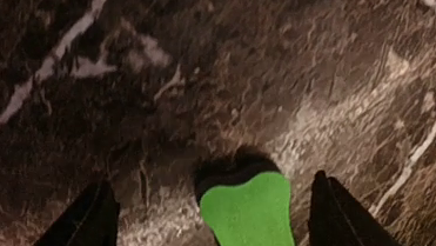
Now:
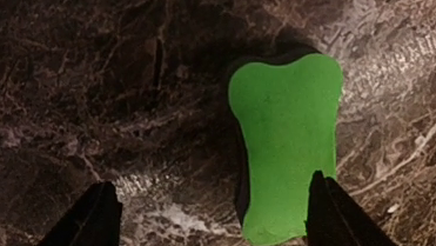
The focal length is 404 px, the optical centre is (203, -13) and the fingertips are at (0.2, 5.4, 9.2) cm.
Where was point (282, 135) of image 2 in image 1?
[248, 234]
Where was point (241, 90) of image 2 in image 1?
[210, 206]
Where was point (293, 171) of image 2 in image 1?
out of view
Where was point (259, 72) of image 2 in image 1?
[221, 193]
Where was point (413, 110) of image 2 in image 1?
[362, 187]
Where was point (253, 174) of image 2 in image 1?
out of view
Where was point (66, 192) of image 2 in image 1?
out of view
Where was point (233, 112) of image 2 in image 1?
[206, 223]
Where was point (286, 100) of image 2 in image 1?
[246, 209]
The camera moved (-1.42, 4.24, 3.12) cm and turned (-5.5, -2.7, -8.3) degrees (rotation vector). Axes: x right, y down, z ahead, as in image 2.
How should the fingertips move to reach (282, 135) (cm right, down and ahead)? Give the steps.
Match in image 1: (248, 234)
Lens distortion: too large to triangulate
Estimated depth ≈ 12.4 cm
Right of the camera ≈ 2.6 cm
Down from the camera ≈ 4.8 cm
From the fingertips = (right, down, depth) − fingertips = (2.6, 4.8, 12.4) − (0.2, 5.4, 9.2) = (2.4, -0.6, 3.2) cm
Would the fingertips close on that exact spot? no
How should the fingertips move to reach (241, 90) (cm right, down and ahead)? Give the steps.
Match in image 1: (210, 206)
Lens distortion: too large to triangulate
Estimated depth ≈ 12.5 cm
Right of the camera = (x − centre x) × depth ÷ focal length = (241 − 203) × 12.5 ÷ 404 = 1.2 cm
Down from the camera = (y − centre y) × depth ÷ focal length = (90 − (-13)) × 12.5 ÷ 404 = 3.2 cm
From the fingertips = (right, down, depth) − fingertips = (1.2, 3.2, 12.5) − (0.2, 5.4, 9.2) = (1.0, -2.2, 3.3) cm
Would the fingertips close on that exact spot? no
